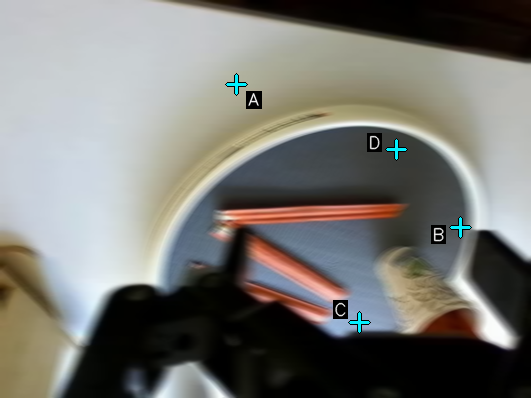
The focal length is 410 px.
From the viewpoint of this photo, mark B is 21.6 inches away.
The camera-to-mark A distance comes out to 15.5 inches.
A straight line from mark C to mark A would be 16.2 inches long.
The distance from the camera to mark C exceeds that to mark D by 6.6 inches.
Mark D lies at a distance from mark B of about 7.1 inches.
